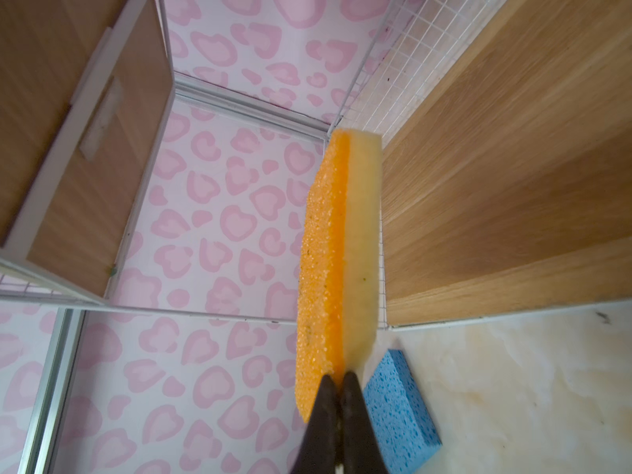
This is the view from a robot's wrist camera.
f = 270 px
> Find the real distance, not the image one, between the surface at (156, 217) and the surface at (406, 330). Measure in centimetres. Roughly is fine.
Roughly 49 centimetres in a straight line.
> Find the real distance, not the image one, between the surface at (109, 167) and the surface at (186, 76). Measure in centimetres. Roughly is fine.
Roughly 45 centimetres in a straight line.
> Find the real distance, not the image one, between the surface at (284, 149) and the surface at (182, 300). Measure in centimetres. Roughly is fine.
Roughly 36 centimetres in a straight line.
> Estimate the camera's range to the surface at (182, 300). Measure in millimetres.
Looks like 525 millimetres.
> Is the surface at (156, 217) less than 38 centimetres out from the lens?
Nope
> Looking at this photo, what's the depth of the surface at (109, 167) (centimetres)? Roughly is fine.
About 17 centimetres from the camera.
